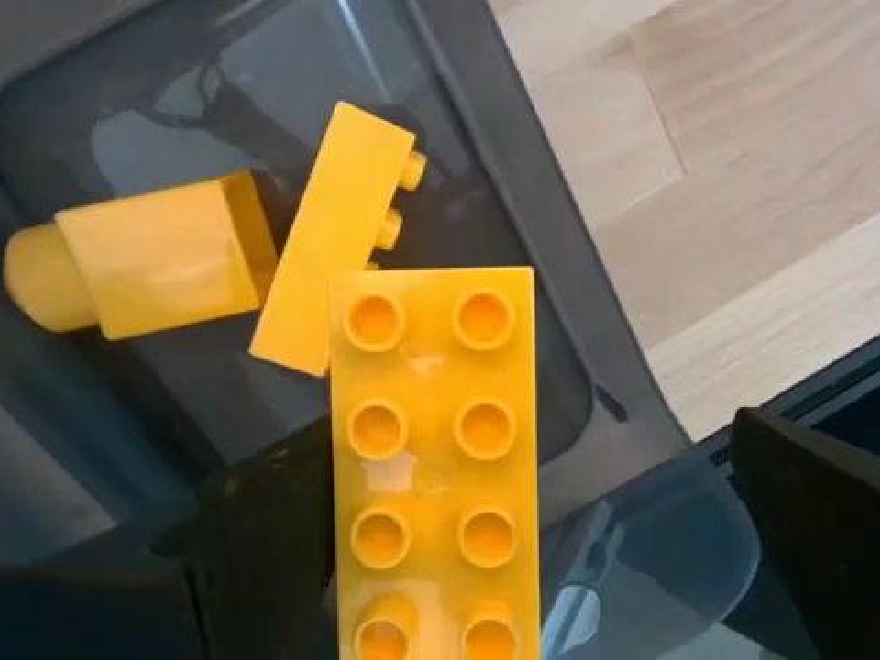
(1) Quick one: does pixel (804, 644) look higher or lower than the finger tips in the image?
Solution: lower
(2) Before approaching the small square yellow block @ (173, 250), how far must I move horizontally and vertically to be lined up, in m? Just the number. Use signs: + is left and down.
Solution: +0.088, -0.025
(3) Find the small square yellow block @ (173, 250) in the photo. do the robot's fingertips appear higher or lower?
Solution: lower
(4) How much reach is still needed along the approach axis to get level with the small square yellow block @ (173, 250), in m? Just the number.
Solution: 0.049
